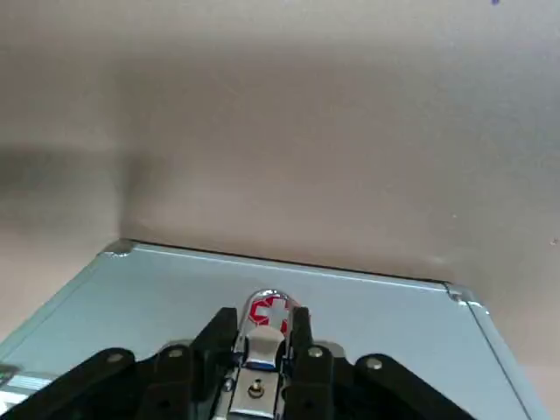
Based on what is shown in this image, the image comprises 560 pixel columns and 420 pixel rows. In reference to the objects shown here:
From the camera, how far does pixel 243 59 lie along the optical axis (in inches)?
7.08

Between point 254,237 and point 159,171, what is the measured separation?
7.4 cm

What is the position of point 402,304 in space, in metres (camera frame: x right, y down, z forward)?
(0.070, 0.052, 0.196)

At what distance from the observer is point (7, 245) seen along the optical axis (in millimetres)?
259

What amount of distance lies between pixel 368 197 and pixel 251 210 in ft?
0.241

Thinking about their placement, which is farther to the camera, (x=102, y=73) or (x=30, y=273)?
(x=30, y=273)

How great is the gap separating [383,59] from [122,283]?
0.188 metres

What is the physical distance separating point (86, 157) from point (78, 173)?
0.015 metres

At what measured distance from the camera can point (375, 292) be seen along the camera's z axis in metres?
0.204

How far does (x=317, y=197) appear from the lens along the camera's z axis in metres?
0.209

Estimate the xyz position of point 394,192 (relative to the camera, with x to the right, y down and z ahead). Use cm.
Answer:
(6.7, -1.4, 20.1)

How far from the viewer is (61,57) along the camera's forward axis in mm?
192

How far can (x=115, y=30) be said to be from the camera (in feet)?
0.596

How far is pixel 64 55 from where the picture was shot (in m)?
0.191

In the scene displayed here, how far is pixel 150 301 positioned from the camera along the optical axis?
18.4 centimetres

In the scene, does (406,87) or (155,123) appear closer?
(406,87)

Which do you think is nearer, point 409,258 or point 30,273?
point 409,258

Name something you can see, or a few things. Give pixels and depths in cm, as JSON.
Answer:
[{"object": "latch", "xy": [268, 316], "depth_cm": 17.2}]
